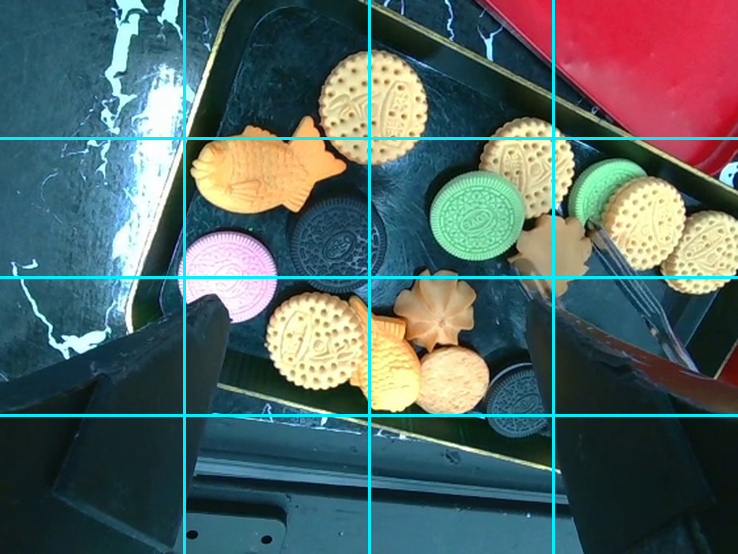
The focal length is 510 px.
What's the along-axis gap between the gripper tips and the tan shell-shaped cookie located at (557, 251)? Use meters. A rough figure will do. 0.08
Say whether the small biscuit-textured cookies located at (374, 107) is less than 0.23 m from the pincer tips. yes
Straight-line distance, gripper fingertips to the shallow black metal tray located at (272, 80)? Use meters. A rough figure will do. 0.12
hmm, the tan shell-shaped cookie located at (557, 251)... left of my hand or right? right
